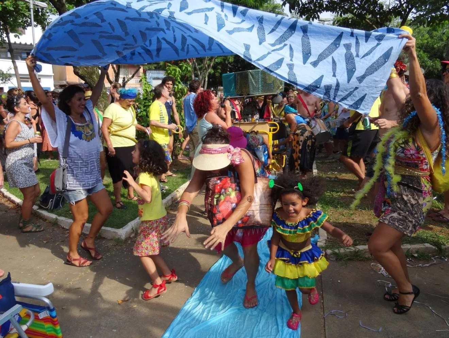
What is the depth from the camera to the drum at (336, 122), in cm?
646.9
